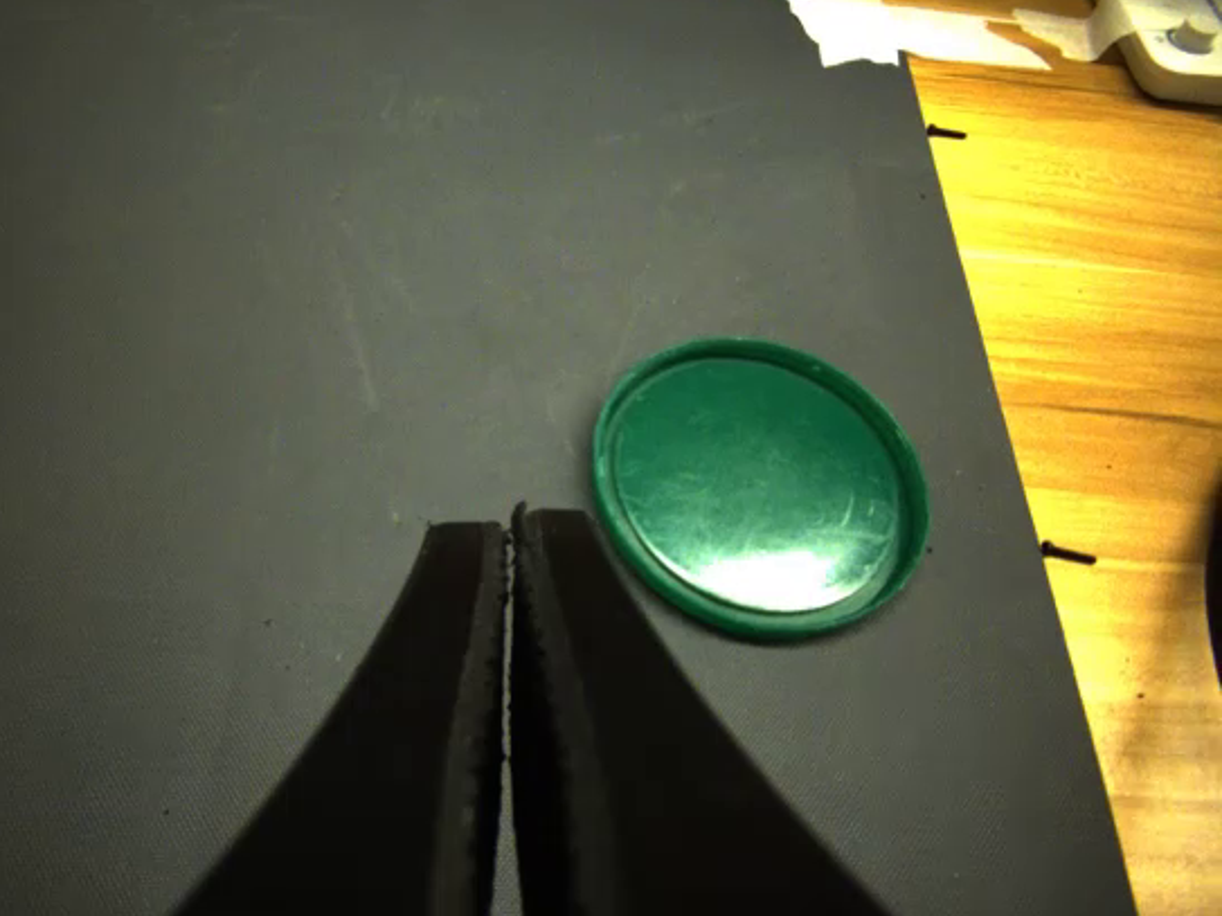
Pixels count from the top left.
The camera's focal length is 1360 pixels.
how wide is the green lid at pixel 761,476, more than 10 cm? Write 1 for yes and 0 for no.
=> 0
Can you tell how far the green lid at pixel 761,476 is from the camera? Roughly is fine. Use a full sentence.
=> The green lid at pixel 761,476 lies at roughly 30 cm from the camera.
